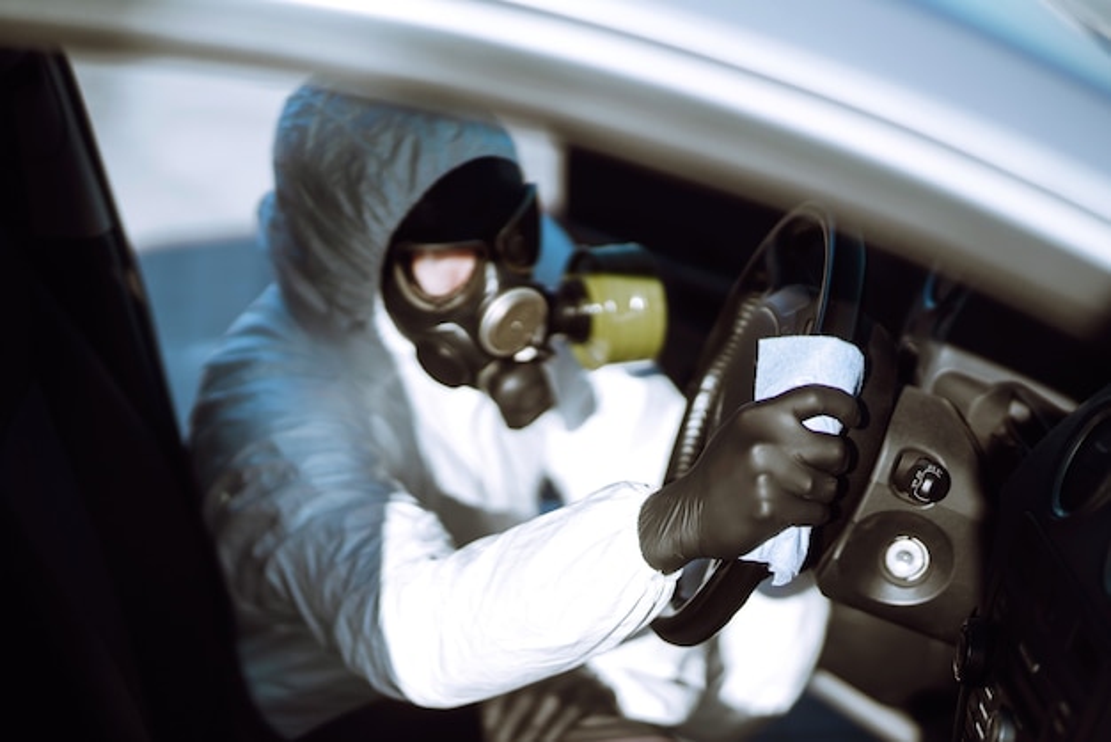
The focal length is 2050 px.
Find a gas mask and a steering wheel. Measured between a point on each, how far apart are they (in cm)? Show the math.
Gas mask: at (522, 309), depth ≈ 181.9 cm
Steering wheel: at (726, 382), depth ≈ 163.9 cm
Difference across the image ≈ 17.8 cm
Depth difference = 181.9 - 163.9 = 18.0 cm
Distance = sqrt(difference across the image^2 + depth difference^2) = sqrt(17.8^2 + 18.0^2) = 25.3 cm
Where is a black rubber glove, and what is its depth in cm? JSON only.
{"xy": [751, 481], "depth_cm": 140.8}
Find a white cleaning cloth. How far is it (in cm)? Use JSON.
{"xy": [787, 377], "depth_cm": 143.5}
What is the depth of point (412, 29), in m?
1.23
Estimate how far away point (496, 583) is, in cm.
157.1
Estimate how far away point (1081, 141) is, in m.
1.24
